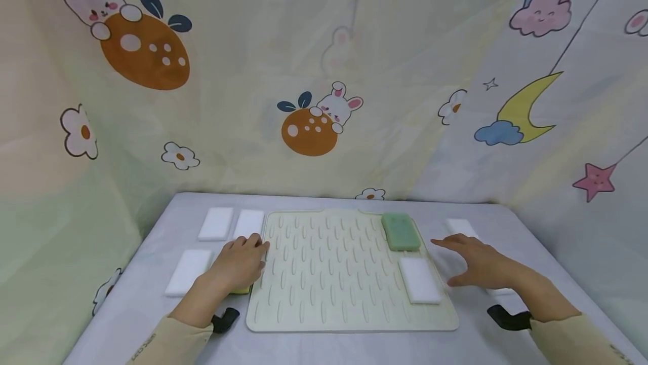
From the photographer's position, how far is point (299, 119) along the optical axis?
0.539m

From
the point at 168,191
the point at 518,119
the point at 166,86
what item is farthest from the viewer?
the point at 168,191

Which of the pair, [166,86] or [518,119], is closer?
[166,86]

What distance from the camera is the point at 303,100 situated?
50.8 centimetres

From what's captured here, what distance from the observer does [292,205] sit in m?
0.665

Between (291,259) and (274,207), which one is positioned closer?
(291,259)

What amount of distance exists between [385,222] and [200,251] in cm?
44.3

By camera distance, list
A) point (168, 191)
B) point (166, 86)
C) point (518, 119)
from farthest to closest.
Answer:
1. point (168, 191)
2. point (518, 119)
3. point (166, 86)

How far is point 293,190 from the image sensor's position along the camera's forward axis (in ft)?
2.243

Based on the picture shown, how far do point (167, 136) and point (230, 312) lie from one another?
0.434 m

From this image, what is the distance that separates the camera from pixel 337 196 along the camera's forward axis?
2.286 ft

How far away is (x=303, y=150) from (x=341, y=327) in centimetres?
42.1

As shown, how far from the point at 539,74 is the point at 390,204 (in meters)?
0.459

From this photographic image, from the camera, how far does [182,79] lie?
0.445 m

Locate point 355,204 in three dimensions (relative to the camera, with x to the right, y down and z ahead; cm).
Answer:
(9.8, 7.2, 69.2)

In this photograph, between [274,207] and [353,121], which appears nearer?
[353,121]

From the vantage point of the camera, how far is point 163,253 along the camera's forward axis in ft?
1.681

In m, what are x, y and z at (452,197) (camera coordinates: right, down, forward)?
(0.417, 0.056, 0.757)

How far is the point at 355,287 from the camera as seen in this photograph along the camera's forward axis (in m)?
0.489

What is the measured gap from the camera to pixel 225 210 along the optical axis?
615mm

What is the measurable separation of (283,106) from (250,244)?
13.17 inches

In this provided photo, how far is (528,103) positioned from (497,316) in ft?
1.544

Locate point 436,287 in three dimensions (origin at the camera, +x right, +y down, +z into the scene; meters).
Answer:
(0.239, 0.246, 0.494)
